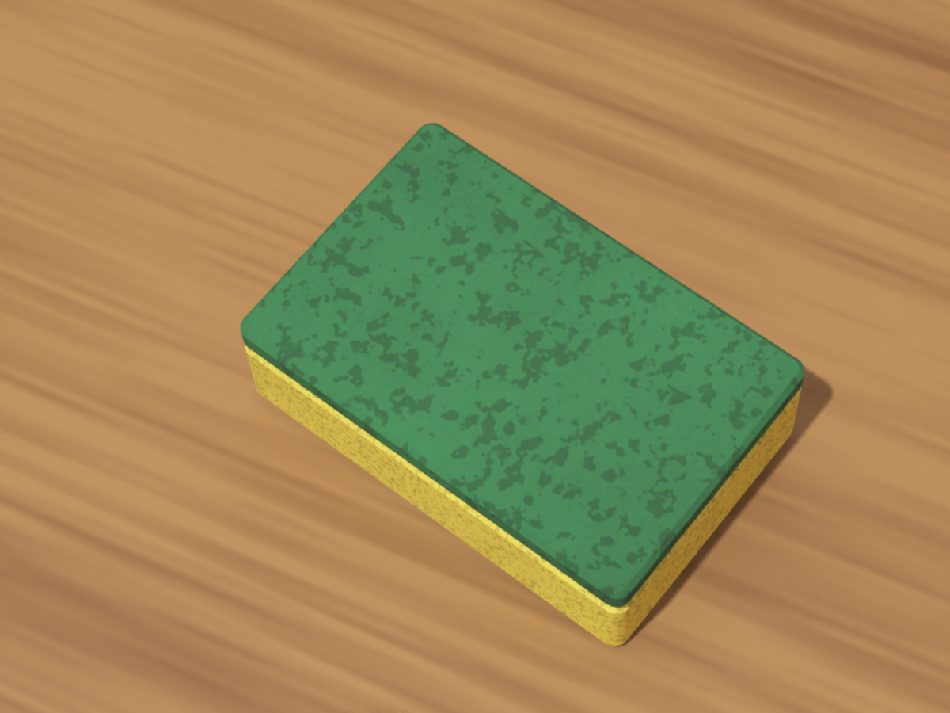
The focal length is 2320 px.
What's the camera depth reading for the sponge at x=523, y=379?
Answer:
40.5 cm.
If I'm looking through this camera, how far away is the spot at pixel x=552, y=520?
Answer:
39.3 cm.
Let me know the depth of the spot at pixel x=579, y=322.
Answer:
41.0 cm.
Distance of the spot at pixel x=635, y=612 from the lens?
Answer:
40.0 cm.
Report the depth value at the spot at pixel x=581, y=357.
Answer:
40.6 cm.
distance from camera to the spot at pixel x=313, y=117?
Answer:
46.2 cm.
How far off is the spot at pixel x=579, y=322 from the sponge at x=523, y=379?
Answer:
1.5 cm.
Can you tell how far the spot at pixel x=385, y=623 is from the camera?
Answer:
41.3 cm.
